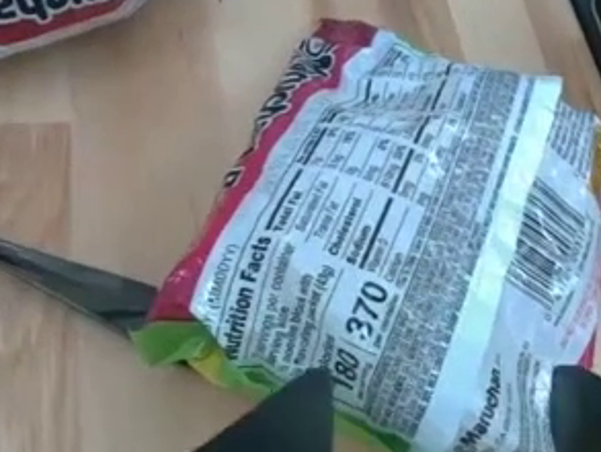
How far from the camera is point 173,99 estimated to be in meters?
0.213

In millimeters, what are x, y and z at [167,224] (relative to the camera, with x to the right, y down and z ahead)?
(-36, 0, 193)

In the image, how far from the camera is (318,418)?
0.088 meters

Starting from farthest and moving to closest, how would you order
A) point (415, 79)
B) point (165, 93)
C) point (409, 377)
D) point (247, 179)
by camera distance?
point (165, 93)
point (415, 79)
point (247, 179)
point (409, 377)

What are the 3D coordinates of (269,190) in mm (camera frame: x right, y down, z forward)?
(-6, -8, 154)

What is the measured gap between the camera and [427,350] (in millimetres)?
135

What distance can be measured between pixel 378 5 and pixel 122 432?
0.552 feet

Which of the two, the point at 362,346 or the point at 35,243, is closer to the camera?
the point at 362,346

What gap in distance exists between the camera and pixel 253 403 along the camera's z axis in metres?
0.173

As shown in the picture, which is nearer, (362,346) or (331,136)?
(362,346)

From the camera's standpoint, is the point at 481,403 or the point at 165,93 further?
the point at 165,93

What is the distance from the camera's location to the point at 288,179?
0.156m

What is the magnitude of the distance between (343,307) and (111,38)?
5.11 inches

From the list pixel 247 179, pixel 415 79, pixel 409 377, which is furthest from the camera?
pixel 415 79

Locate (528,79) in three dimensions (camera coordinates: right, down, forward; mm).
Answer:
(64, -41, 183)

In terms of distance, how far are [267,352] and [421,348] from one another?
0.105 ft

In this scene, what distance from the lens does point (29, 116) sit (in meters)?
0.204

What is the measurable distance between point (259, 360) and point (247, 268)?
20 millimetres

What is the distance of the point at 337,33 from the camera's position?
8.10 inches

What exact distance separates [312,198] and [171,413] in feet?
0.215

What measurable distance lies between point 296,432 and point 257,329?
6.1cm

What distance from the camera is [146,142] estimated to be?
205 mm

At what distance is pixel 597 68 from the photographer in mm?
245
